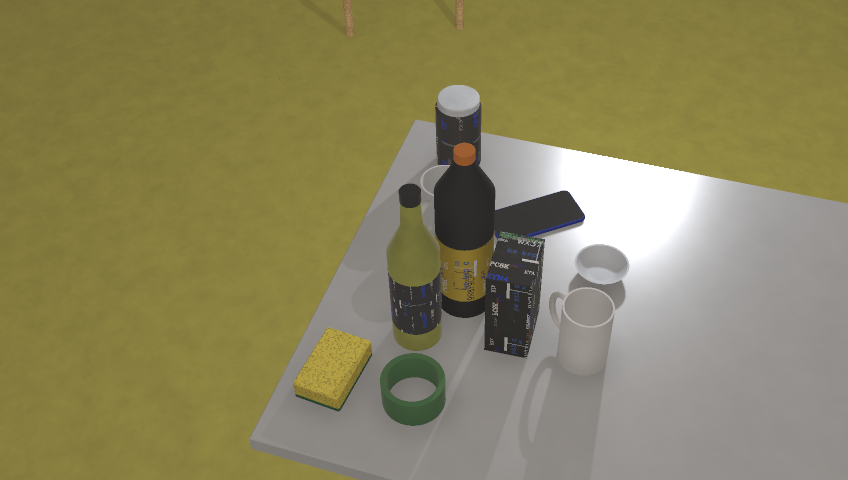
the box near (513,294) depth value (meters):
1.44
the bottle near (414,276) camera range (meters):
1.43
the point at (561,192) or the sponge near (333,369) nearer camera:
sponge near (333,369)
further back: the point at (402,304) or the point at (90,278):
point at (90,278)
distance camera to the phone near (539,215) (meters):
1.74
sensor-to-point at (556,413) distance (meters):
1.47
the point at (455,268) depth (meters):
1.52
